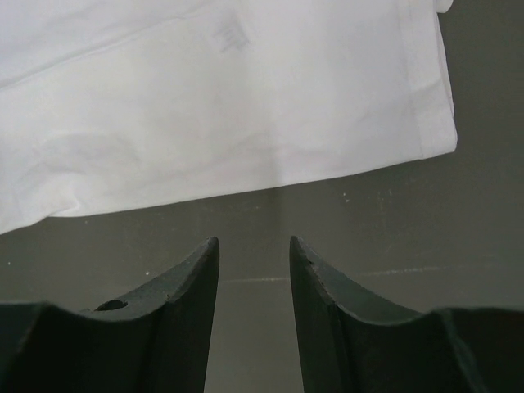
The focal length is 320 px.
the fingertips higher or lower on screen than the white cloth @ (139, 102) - lower
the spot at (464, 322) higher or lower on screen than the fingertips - lower
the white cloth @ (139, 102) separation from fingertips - 0.159 metres
